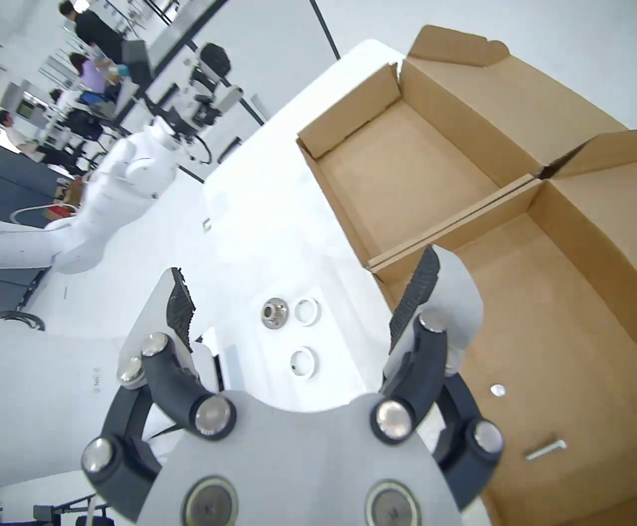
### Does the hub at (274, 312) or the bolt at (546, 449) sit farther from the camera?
hub

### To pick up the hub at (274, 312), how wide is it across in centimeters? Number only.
4.8

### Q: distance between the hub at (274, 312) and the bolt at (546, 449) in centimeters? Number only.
37.3

